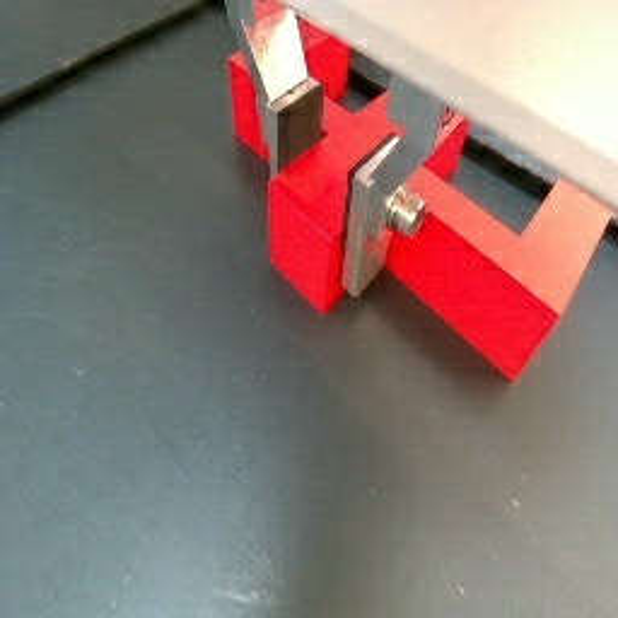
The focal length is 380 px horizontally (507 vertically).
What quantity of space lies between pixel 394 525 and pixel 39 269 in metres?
0.15

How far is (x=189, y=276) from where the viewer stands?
5.95 inches

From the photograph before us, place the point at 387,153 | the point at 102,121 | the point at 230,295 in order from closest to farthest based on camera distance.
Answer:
the point at 387,153 → the point at 230,295 → the point at 102,121

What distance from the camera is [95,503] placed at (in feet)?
0.36

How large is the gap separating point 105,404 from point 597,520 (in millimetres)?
157

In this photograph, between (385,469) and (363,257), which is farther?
(363,257)

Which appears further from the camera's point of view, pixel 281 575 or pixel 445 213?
pixel 445 213

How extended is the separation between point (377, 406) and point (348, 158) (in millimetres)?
78

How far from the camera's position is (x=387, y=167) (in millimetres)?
118

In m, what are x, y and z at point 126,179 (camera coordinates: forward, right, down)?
(0.176, -0.082, -0.046)

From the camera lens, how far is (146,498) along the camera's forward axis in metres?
0.11

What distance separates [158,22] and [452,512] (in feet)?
0.85

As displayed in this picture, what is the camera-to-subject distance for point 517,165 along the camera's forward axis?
184 mm

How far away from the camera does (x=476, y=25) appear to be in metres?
0.06

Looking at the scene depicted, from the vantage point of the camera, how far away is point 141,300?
144 mm

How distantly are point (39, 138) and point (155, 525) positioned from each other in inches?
6.42

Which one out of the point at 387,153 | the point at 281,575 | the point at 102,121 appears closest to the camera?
the point at 281,575

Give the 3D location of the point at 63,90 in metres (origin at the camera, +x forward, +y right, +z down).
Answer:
(0.208, -0.132, -0.092)

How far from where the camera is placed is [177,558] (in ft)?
0.34

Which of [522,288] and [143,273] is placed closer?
[522,288]

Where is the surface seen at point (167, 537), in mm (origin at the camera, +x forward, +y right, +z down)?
(106, -38, 48)

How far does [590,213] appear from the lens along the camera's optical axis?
0.15m

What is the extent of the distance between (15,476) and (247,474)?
0.07 meters
